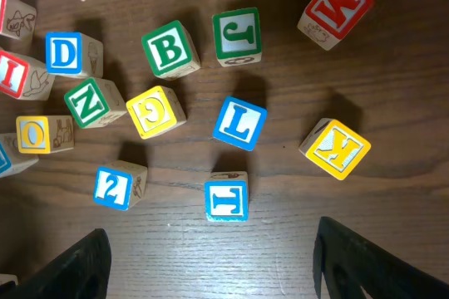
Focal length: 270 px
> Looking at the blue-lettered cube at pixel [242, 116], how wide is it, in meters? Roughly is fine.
Around 0.03 m, I'd say.
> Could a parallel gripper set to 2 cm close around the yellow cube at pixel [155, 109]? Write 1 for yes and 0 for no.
0
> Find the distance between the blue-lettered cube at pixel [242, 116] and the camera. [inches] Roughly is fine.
I'd estimate 7 in.
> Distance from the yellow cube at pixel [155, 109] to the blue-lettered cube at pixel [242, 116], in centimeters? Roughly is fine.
About 6 cm.
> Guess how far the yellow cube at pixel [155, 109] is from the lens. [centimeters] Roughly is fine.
Looks like 19 cm.
